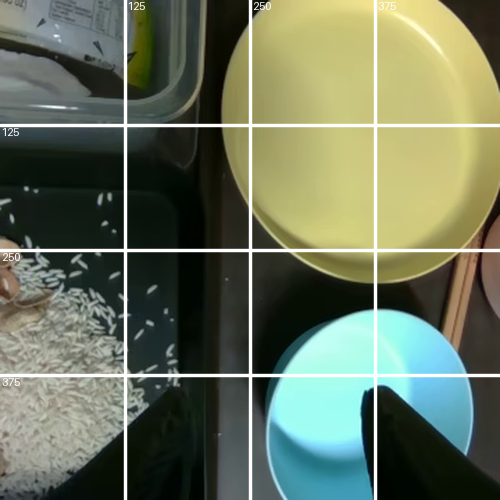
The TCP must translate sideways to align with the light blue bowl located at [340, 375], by 0.042 m to the right.
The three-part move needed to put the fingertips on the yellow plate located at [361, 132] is 0.055 m to the right, 0.014 m up and 0.217 m forward.
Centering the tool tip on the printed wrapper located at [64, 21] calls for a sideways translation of 0.104 m to the left.
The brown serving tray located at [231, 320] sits 0.169 m from the gripper's fingertips.
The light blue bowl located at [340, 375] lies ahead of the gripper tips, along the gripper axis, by 0.145 m.
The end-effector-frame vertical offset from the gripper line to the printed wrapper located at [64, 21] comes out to 0.077 m up.
